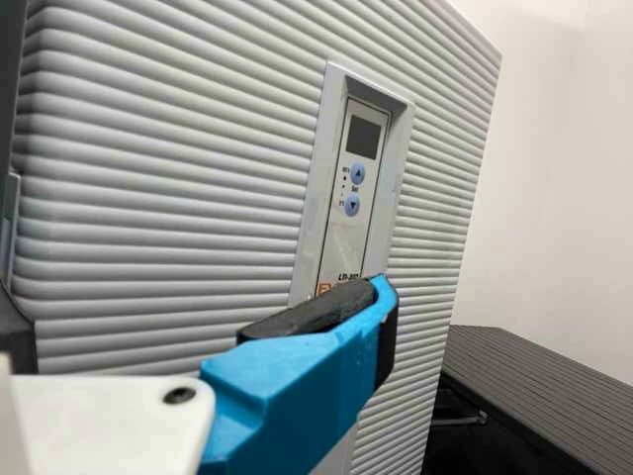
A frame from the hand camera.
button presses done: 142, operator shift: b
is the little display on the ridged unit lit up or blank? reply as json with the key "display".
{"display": "blank"}
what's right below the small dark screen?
a round blue button
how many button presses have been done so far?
142 presses
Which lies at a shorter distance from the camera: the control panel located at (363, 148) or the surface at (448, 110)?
The control panel located at (363, 148)
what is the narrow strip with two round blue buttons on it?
it's a control panel with up and down arrow buttons.
